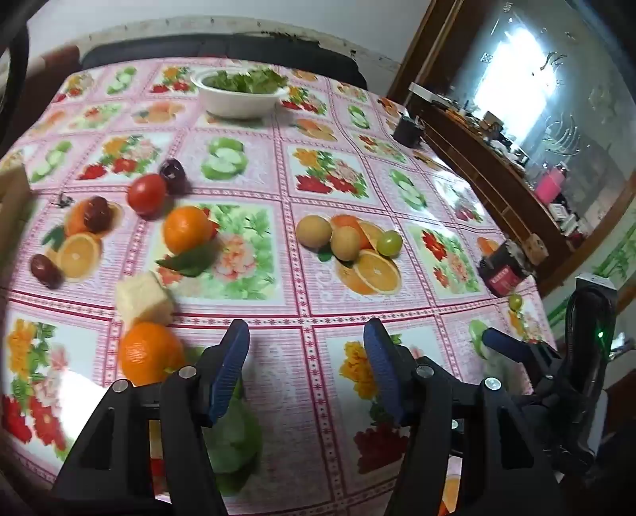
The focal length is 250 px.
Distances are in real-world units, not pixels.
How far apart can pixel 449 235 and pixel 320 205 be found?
0.180m

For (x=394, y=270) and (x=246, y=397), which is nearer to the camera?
(x=246, y=397)

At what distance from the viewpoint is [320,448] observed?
0.106 m

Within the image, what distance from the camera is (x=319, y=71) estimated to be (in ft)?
3.701

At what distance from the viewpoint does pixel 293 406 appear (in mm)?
119

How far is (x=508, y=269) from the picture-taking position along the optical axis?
0.705ft

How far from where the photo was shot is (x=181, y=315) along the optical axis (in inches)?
5.20

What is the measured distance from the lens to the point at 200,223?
0.475 feet

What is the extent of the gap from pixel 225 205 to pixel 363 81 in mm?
1588

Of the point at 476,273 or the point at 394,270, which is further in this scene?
the point at 476,273

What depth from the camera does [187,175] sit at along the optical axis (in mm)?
205

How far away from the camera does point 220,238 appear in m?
0.176

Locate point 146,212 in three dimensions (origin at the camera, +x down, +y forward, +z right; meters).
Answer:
(-0.037, 0.158, -0.123)

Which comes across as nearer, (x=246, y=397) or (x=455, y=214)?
(x=246, y=397)

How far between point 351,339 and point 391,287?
0.065 metres

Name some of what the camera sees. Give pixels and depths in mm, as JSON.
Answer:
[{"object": "dark purple plum", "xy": [173, 171], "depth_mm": 174}, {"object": "pale yellow block", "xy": [143, 299], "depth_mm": 105}, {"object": "shiny red tomato", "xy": [146, 195], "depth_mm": 151}, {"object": "pale green grape", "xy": [388, 242], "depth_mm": 210}]

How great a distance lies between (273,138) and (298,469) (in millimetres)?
336

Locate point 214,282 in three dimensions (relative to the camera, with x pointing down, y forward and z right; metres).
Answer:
(0.015, 0.153, -0.060)
